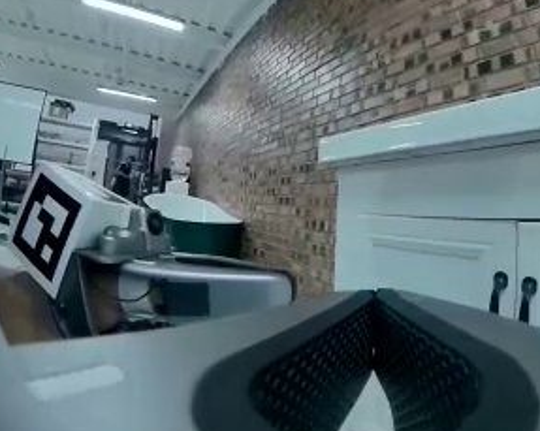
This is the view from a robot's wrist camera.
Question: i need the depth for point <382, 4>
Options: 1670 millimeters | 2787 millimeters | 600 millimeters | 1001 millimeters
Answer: 1001 millimeters

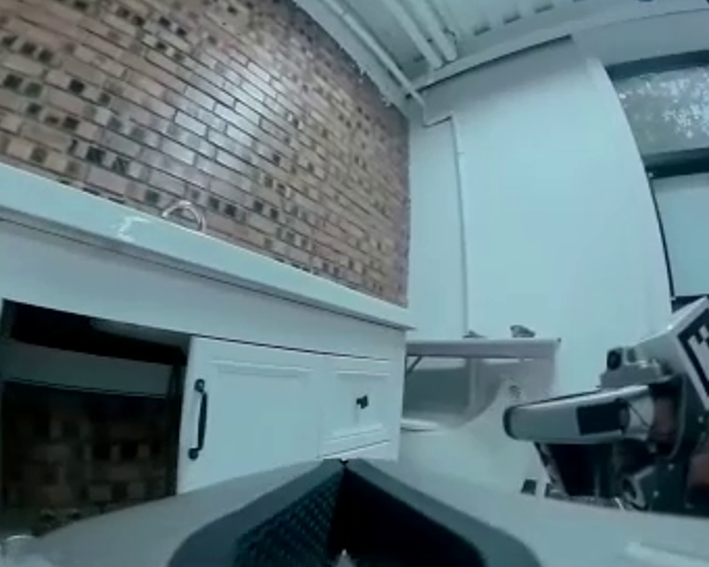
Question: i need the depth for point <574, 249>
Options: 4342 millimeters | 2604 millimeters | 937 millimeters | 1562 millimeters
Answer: 1562 millimeters

